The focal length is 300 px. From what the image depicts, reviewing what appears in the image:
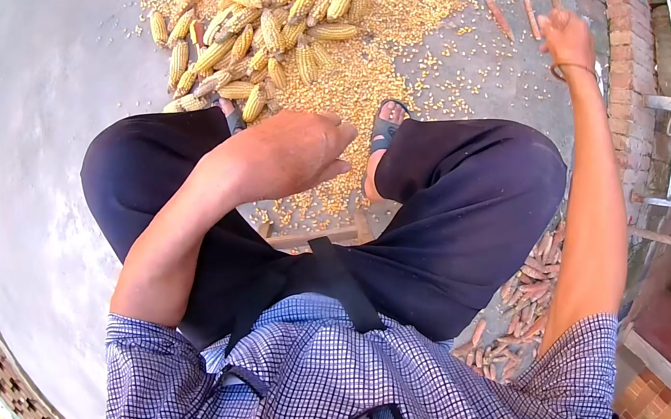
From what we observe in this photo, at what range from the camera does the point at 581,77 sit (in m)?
0.228

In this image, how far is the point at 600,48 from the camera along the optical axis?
1.978 ft

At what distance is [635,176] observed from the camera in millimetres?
659

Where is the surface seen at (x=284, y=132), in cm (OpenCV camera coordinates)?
(-4.3, -6.2, 23.7)

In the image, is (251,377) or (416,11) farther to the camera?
(416,11)

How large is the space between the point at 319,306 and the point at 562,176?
0.319 m

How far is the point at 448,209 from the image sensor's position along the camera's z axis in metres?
0.334

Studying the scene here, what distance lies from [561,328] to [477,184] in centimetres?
19.3

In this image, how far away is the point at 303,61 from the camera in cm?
59.3

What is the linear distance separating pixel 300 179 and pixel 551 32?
0.361 m

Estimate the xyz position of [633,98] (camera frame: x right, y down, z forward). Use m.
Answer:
(0.985, -0.361, 0.561)

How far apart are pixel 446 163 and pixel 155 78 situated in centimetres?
72.0

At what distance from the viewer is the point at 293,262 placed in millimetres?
416

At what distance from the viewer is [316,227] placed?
0.782 m

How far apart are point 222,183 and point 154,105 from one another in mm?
627

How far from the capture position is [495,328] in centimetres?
96.2

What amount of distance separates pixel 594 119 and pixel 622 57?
865 mm

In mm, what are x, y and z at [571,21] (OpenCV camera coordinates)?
(294, -239, 232)

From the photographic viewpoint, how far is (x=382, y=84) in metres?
0.656
